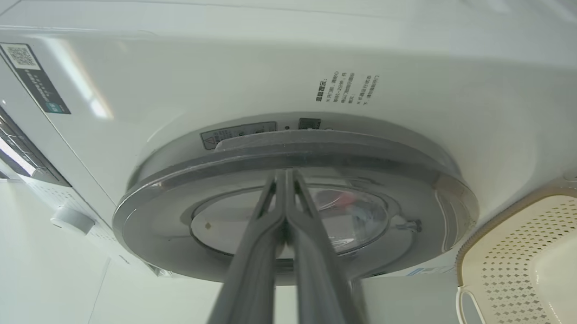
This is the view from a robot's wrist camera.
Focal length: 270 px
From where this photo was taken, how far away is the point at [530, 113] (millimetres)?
It's about 188 millimetres away.
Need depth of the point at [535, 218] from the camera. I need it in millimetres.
The depth is 320 millimetres.
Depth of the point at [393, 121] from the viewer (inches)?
Roughly 7.7 inches from the viewpoint.
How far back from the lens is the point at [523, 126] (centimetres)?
20.2 centimetres from the camera.
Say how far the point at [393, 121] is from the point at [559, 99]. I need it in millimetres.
About 108 millimetres apart.
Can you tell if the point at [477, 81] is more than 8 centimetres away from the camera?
yes
